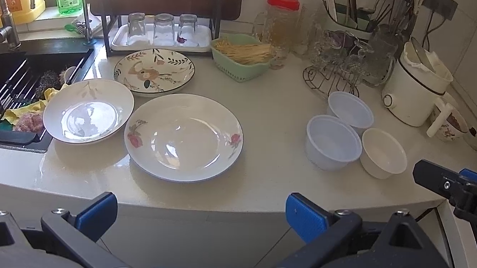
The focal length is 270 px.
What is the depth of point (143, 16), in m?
0.66
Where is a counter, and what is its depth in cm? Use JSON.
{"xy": [274, 137], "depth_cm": 51.3}
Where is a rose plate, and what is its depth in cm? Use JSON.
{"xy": [184, 137], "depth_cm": 48.5}
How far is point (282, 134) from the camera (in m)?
0.52
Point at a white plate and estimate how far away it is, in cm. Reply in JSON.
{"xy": [88, 111], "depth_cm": 52.0}
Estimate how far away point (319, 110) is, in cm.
58.7
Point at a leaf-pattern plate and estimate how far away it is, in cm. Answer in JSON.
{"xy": [154, 71], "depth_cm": 62.1}
